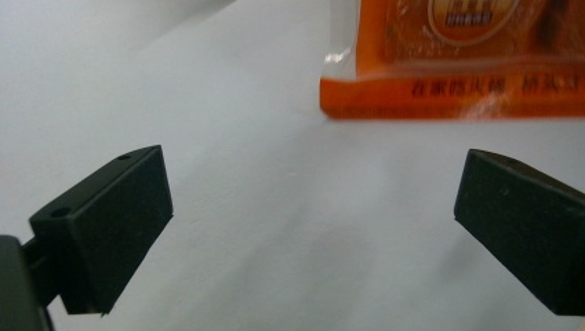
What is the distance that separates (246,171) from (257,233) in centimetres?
3.5

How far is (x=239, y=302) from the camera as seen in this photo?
12.9cm

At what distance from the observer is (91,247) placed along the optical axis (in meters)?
0.062

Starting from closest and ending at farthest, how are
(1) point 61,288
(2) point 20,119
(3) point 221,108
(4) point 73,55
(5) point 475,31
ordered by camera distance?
(1) point 61,288
(5) point 475,31
(3) point 221,108
(2) point 20,119
(4) point 73,55

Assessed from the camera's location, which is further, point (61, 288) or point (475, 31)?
point (475, 31)

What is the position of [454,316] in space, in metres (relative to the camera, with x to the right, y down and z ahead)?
(0.063, 0.058, 0.115)

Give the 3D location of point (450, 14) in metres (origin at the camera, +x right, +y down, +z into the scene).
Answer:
(0.078, -0.075, 0.147)

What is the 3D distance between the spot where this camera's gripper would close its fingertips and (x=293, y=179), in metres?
0.043

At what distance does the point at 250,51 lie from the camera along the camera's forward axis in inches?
8.09

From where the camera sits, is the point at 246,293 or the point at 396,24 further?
the point at 396,24

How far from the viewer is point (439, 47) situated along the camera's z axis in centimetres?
15.3

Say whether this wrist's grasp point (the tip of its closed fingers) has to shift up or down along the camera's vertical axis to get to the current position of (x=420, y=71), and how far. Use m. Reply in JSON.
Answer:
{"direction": "up", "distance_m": 0.052}

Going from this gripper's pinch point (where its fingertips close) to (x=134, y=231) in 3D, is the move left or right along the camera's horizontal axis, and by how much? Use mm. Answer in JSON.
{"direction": "left", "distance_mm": 50}

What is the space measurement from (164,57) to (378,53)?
0.152 meters

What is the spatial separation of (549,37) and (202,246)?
194mm

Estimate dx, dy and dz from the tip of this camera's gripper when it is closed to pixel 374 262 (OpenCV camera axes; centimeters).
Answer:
(2.5, 4.0, 1.7)

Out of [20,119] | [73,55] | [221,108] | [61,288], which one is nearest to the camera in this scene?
[61,288]

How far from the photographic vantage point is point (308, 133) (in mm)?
166

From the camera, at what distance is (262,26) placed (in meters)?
0.217

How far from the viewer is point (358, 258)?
0.130 metres

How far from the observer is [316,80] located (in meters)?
0.184

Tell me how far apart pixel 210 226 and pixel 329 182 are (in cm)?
6.3

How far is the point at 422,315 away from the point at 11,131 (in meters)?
0.271

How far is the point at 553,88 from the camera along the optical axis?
0.144m

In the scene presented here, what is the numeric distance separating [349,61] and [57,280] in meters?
0.175

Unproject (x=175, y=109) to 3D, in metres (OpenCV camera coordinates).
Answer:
(-0.074, -0.036, 0.190)

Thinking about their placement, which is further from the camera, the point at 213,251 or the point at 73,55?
the point at 73,55
